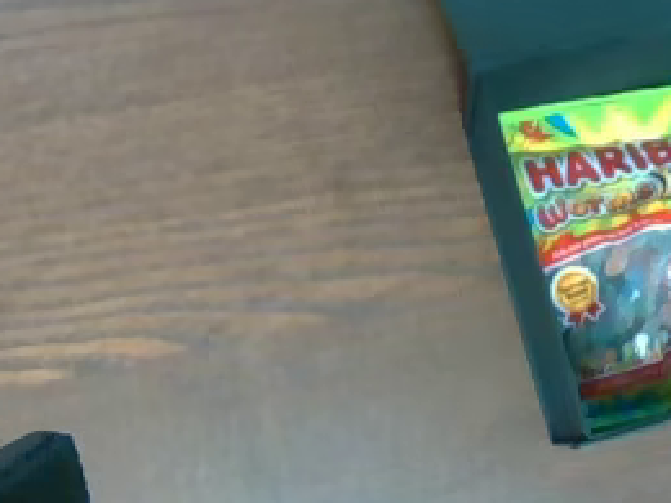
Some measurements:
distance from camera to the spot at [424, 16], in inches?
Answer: 19.4in
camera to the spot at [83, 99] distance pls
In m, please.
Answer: 0.504m
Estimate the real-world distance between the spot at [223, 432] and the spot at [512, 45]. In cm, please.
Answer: 24.7cm
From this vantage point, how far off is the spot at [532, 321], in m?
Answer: 0.418m
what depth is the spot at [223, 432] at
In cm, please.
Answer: 45.5cm
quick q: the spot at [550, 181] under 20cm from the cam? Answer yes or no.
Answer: no
